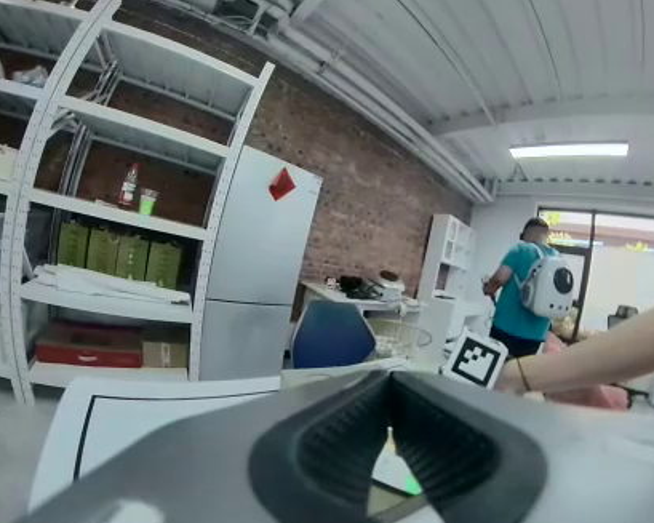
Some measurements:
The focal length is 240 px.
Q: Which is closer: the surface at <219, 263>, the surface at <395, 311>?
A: The surface at <219, 263>.
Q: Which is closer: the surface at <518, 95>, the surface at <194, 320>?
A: The surface at <194, 320>.
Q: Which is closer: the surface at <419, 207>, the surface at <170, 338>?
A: The surface at <170, 338>.
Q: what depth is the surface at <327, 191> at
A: 2.28 m.
